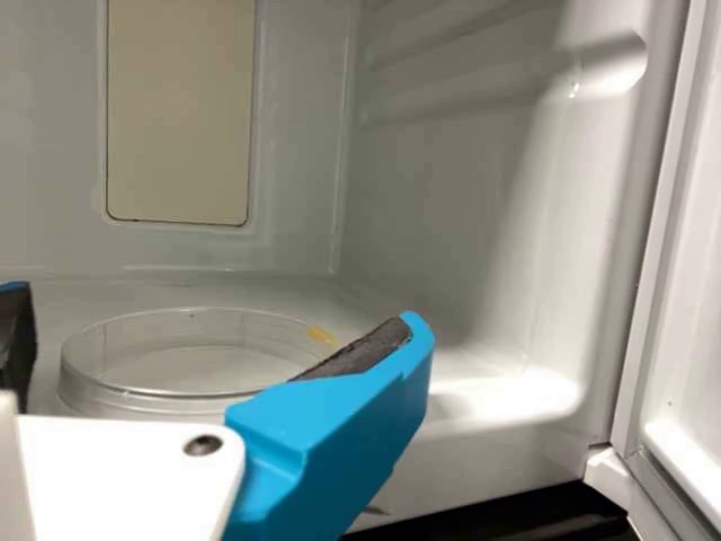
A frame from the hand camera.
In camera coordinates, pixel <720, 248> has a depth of 17.2 cm.
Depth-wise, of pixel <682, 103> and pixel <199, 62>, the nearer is pixel <682, 103>.
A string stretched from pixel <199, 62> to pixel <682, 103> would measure 32.0 cm.
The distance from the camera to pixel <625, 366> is 20.1 cm.
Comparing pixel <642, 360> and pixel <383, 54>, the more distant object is pixel <383, 54>.
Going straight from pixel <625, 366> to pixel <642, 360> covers 0.8 cm.
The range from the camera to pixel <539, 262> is 22.6 cm.
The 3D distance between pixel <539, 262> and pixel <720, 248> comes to 6.9 cm.
